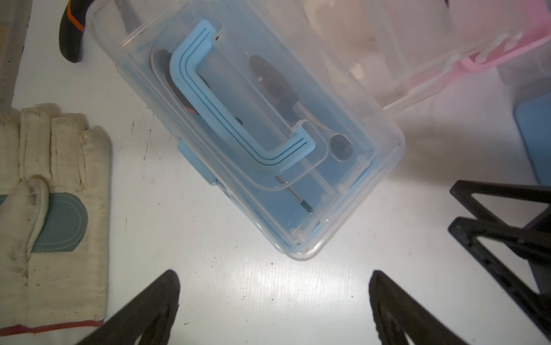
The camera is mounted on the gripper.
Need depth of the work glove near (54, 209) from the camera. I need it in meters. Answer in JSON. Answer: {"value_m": 0.243}
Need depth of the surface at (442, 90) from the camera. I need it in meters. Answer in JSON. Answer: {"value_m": 0.317}
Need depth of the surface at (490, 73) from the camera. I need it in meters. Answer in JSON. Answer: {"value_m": 0.328}
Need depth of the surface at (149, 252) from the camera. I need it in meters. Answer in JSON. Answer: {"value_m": 0.252}
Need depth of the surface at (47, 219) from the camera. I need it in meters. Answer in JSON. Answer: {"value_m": 0.242}
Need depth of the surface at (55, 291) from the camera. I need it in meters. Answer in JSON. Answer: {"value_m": 0.236}
